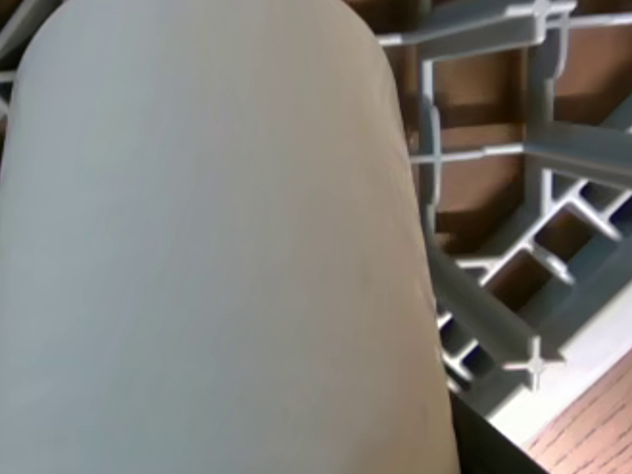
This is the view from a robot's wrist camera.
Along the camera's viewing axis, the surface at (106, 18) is 8.4 centimetres out.
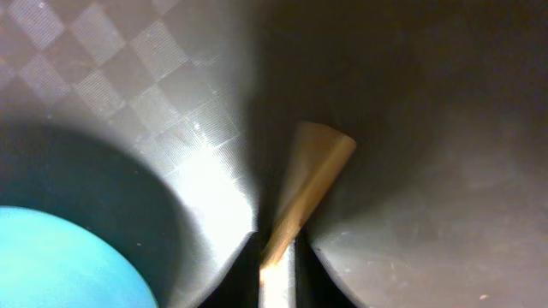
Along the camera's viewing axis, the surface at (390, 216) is 9.1 centimetres out.
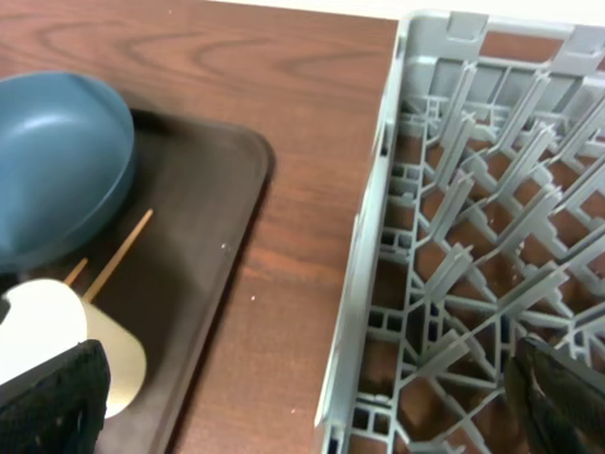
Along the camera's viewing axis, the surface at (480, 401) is 27.2 centimetres out.
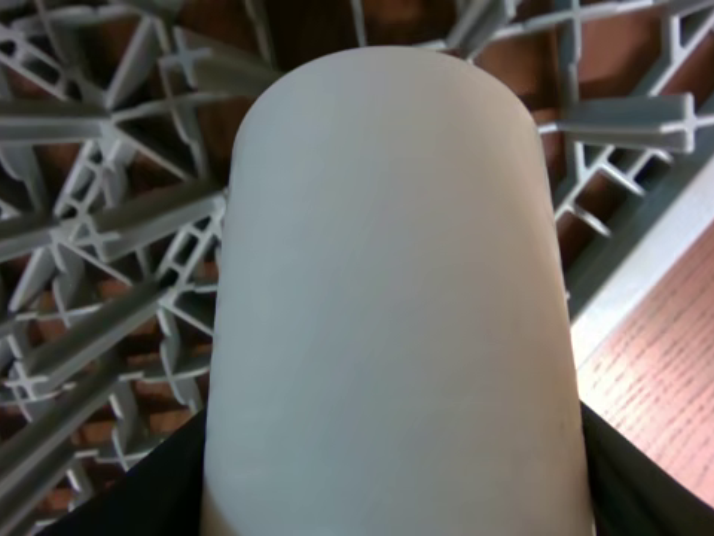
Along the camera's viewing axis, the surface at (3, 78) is 20.3 centimetres out.
